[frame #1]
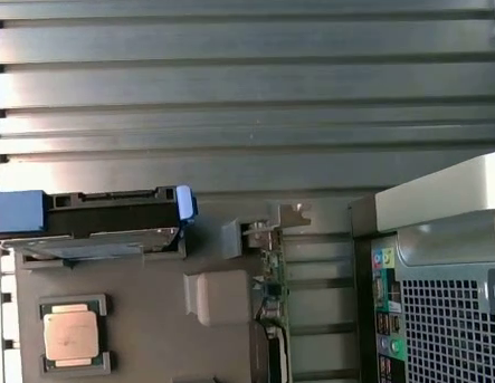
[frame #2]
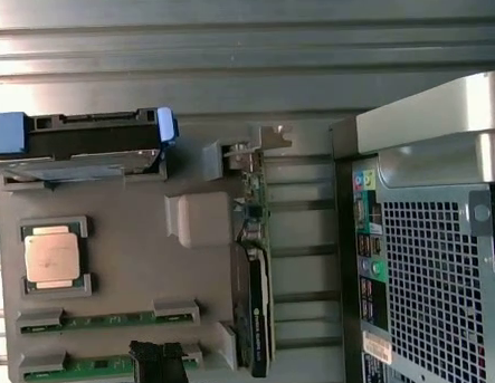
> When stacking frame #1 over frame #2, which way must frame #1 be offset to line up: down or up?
Up
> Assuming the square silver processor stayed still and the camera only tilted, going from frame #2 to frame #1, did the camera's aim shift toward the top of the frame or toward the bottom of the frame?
Toward the top of the frame
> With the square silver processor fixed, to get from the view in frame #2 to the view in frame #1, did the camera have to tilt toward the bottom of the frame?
No
